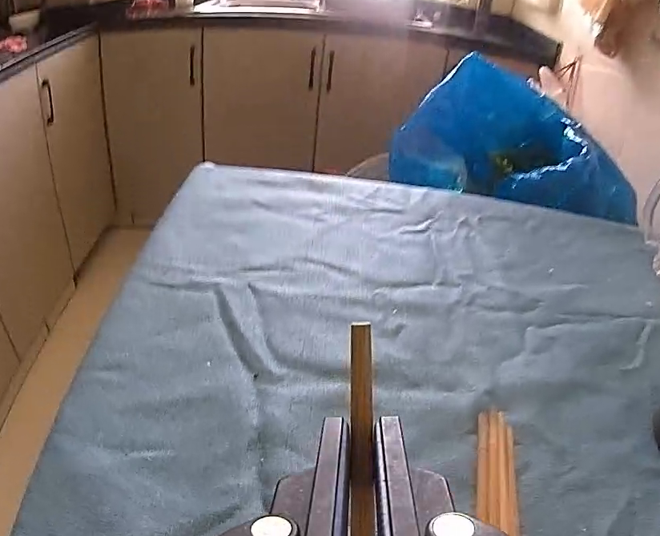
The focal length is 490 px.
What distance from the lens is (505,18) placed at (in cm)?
168.1

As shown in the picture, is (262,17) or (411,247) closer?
(411,247)

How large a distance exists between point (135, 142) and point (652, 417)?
1.658m

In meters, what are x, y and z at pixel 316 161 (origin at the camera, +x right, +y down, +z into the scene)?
(-0.046, -0.353, 1.606)

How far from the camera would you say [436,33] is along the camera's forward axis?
1.338m

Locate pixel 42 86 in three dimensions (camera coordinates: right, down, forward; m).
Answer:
(-0.773, -0.495, 1.093)

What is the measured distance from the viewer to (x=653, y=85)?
83.7 centimetres

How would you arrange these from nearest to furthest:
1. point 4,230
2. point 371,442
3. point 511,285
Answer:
point 371,442 < point 511,285 < point 4,230

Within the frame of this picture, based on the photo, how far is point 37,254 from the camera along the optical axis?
3.968 ft

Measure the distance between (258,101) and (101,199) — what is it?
655 mm

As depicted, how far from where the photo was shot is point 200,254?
460 millimetres

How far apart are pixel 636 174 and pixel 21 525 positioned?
1155 mm

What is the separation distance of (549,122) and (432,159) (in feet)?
0.797

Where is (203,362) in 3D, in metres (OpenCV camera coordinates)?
(-0.095, 0.069, 0.356)

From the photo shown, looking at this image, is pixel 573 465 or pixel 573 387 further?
pixel 573 387

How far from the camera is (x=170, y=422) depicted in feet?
1.012

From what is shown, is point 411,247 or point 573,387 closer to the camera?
point 573,387

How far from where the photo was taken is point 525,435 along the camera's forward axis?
1.068 ft

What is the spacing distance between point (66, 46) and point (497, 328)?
4.491 ft

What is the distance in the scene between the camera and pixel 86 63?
4.301 feet

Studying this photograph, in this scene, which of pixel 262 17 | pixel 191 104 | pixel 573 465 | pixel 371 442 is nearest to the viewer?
pixel 371 442

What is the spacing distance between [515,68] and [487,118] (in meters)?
0.723

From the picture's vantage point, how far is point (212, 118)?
1.525m
